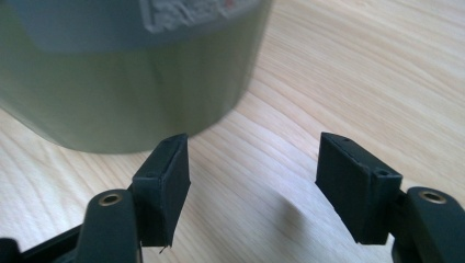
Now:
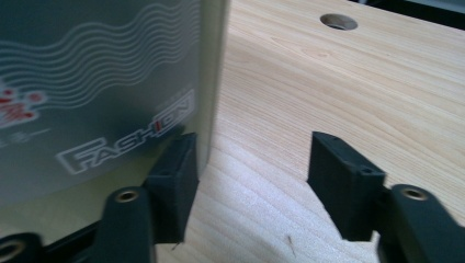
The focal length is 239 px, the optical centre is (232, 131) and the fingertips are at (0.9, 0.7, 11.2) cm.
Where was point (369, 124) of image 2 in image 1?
[404, 69]
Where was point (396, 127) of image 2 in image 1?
[433, 74]
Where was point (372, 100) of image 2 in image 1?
[409, 48]
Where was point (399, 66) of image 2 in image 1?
[443, 19]
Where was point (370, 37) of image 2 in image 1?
out of view
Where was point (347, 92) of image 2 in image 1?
[382, 38]
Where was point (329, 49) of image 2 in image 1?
[368, 0]
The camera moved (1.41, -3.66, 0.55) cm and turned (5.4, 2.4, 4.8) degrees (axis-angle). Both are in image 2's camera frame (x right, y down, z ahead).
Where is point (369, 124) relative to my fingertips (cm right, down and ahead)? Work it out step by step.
Match in image 1: (404, 69)
Lens distortion: small
Corrected for the turn = (404, 69) rotated by (-5.4, -2.4, -4.8) degrees = (381, 81)
Disparity in y = 81 - 124 = -43 px
Pixels from centre = 81 - 131 = -50 px
Depth = (focal length × move down - pixels from centre × move ahead) / disparity = (239 × (-3.66) - (-50) × 0.55) / (-43) = (-874.74 - (-27.5)) / (-43) = -847.24 / (-43) = 19.7 cm
Right of the camera = (x - centre x) × depth / focal length = (369 - 232) × 19.7 / 239 = 11.3 cm
Down from the camera = (y - centre y) × depth / focal length = (124 - 131) × 19.7 / 239 = -0.6 cm
Offset = (right, down, depth) - fingertips = (11.3, -0.6, 19.7) - (0.9, 0.7, 11.2) = (10.4, -1.3, 8.5) cm
Would the fingertips close on that exact spot? no
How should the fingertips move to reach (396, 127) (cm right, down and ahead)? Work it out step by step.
Match in image 1: (433, 74)
Lens distortion: small
Corrected for the turn = (433, 74) rotated by (-5.4, -2.4, -4.8) degrees = (408, 84)
Disparity in y = 84 - 127 = -43 px
Pixels from centre = 84 - 131 = -47 px
Depth = (focal length × move down - pixels from centre × move ahead) / disparity = (239 × (-3.66) - (-47) × 0.55) / (-43) = (-874.74 - (-25.85)) / (-43) = -848.89 / (-43) = 19.7 cm
Right of the camera ≈ 13.7 cm
Down from the camera ≈ -0.3 cm
Offset = (right, down, depth) - fingertips = (13.7, -0.3, 19.7) - (0.9, 0.7, 11.2) = (12.8, -1.0, 8.5) cm
Would the fingertips close on that exact spot? no
